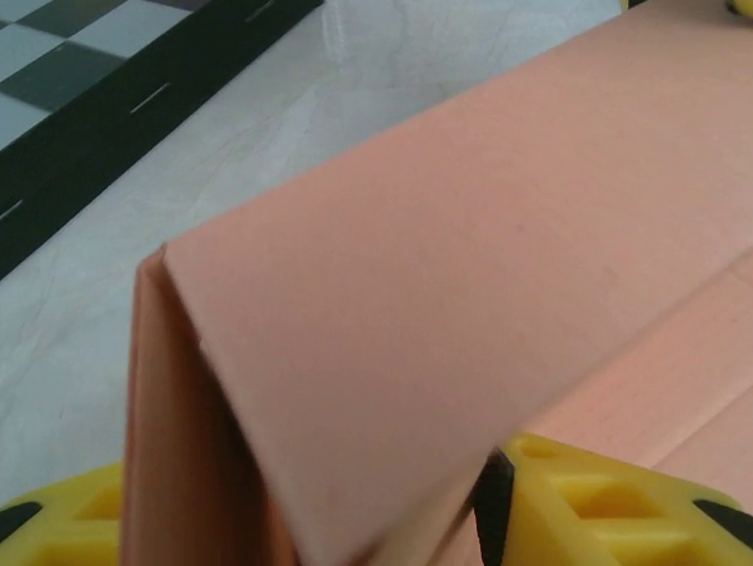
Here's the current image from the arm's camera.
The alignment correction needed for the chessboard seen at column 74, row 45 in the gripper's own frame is 124 millimeters to the left and 66 millimeters up.
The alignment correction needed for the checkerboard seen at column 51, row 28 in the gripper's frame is 141 millimeters to the left and 73 millimeters up.
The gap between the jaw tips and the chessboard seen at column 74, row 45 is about 216 millimeters.
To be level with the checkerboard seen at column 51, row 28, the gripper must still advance 180 millimeters.
